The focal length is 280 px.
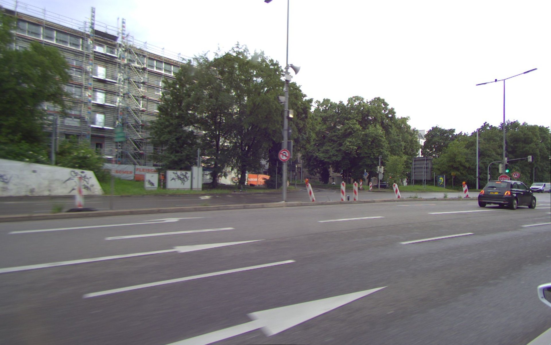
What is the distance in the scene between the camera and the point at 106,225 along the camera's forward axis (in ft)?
24.3

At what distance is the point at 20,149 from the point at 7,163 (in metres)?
1.23

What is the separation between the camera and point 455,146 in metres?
60.1

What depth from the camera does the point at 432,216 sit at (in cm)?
1022

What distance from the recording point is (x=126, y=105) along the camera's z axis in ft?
130

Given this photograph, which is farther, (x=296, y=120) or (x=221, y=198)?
(x=296, y=120)

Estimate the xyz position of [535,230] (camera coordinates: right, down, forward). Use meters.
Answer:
(7.24, 1.51, 7.93)

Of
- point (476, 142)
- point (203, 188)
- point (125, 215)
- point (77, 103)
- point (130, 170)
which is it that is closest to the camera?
point (125, 215)

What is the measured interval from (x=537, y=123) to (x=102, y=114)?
102168 mm

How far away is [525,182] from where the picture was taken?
67834mm

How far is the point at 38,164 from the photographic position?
742 inches

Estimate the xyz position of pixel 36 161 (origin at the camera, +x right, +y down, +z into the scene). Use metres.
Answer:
(-16.10, -0.82, 18.83)

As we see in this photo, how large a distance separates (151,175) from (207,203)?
16.1 meters

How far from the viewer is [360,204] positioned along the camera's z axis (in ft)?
45.6

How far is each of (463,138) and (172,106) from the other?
6873 cm

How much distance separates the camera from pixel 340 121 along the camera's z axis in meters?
55.7

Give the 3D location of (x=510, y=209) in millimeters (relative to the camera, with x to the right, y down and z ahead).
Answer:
(10879, 1552, 13208)

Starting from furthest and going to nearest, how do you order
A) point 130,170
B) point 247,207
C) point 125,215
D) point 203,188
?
point 130,170, point 203,188, point 247,207, point 125,215

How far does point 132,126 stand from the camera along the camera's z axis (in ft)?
132

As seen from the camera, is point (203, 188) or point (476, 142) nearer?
point (203, 188)

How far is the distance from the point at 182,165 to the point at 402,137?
5473 cm

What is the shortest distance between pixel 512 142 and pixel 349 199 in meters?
73.9

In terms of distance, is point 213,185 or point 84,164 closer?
point 84,164
